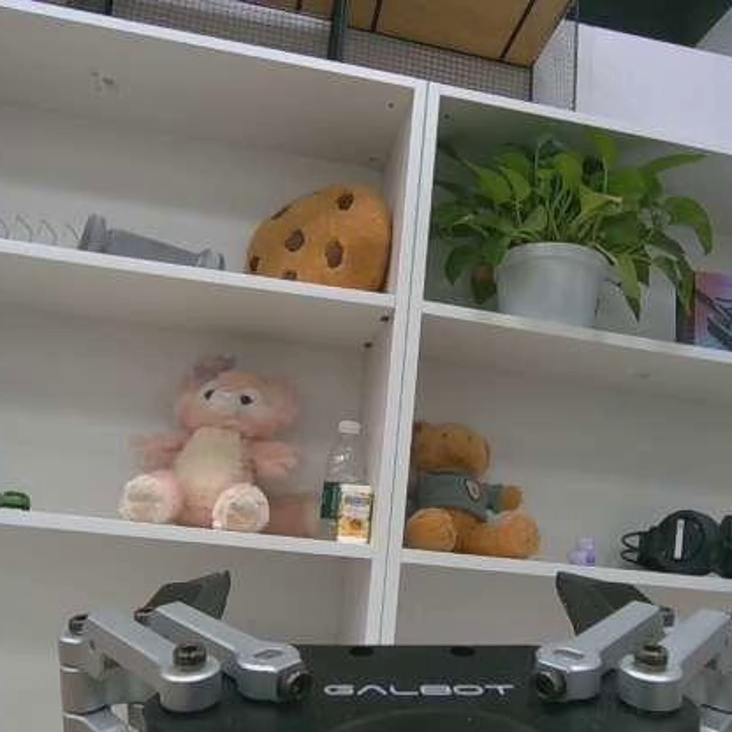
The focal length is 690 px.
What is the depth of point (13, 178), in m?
1.121
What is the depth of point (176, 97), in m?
1.081
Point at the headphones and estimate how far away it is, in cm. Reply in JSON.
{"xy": [688, 544], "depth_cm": 102.5}
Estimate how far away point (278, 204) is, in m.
1.195
